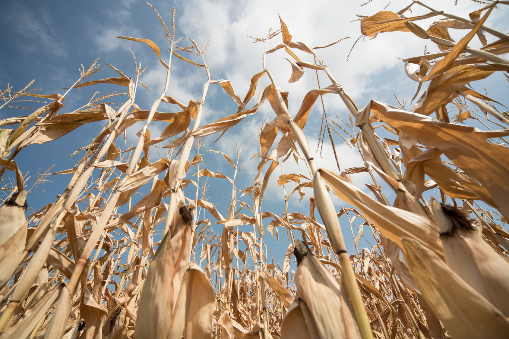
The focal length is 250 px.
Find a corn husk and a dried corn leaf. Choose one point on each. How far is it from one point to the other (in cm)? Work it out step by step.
Corn husk: pixel (198, 302), depth: about 45.1 cm
Dried corn leaf: pixel (387, 214), depth: about 43.3 cm
Gap in the image plane: about 37.4 cm
Depth gap = 45.1 - 43.3 = 1.8 cm
Straight-line distance = sqrt(gap in the image plane^2 + depth gap^2) = sqrt(37.4^2 + 1.8^2) = 37.4 cm
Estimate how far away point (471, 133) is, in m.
0.445
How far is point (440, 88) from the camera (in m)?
0.592
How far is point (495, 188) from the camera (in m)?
0.448
